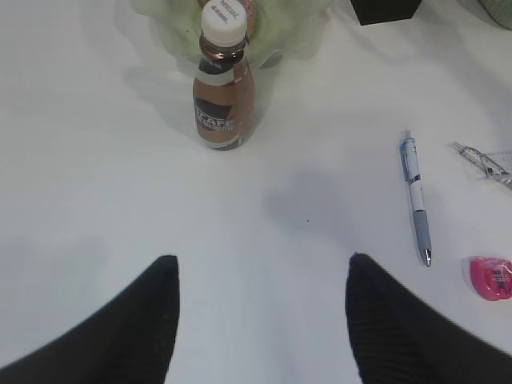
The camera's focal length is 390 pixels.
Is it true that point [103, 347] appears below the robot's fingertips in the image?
yes
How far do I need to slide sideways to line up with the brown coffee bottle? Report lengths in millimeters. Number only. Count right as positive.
-31
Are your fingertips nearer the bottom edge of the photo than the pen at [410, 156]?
yes
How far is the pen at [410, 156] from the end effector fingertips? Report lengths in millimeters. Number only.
348
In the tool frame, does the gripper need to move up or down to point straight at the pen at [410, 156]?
down
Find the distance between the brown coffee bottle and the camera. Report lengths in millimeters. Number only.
319
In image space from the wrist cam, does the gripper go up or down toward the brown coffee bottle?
up
